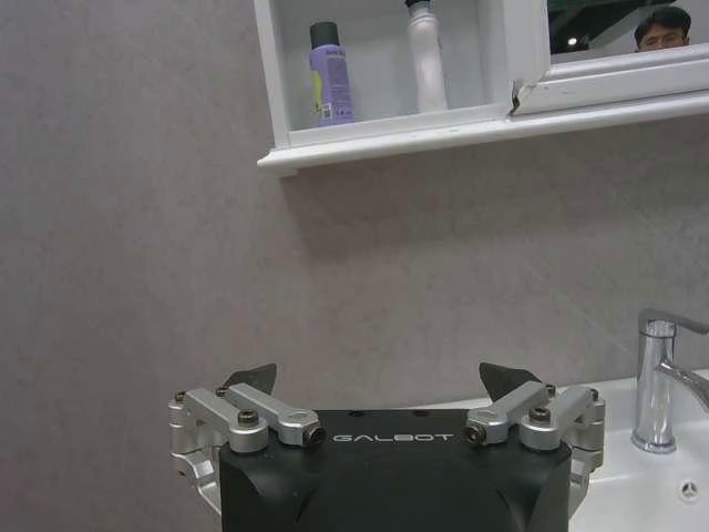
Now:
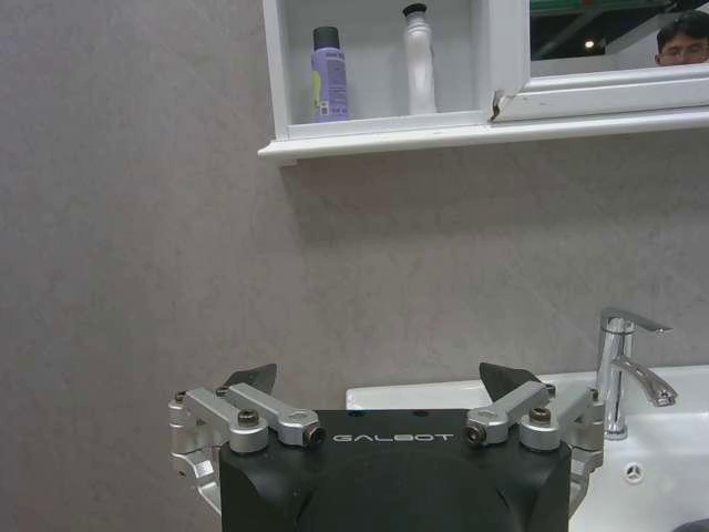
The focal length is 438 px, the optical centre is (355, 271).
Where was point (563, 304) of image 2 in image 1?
[592, 308]
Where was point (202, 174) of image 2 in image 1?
[196, 190]
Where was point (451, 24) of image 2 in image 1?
[456, 15]
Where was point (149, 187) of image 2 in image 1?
[139, 207]
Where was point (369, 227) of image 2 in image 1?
[379, 237]
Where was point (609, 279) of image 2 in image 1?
[641, 279]
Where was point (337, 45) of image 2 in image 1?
[337, 42]
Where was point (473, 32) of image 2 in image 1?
[482, 21]
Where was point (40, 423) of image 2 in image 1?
[34, 468]
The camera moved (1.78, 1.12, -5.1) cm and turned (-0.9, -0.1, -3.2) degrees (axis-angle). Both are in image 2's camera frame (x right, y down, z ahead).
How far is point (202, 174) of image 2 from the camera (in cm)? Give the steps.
Match in image 1: (196, 190)
Lens distortion: small
With the camera's turn undone = (196, 190) rotated by (0.9, 0.1, 3.2) degrees = (201, 174)
Disparity in x = 201 - 202 = -1 px, too small to triangulate
Estimated depth: about 67.7 cm
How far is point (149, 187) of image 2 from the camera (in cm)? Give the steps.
Match in image 1: (139, 207)
Lens distortion: small
With the camera's turn undone = (139, 207) rotated by (0.9, 0.1, 3.2) degrees = (143, 188)
Disparity in x = 143 - 149 = -6 px, too small to triangulate
Estimated depth: about 68.2 cm
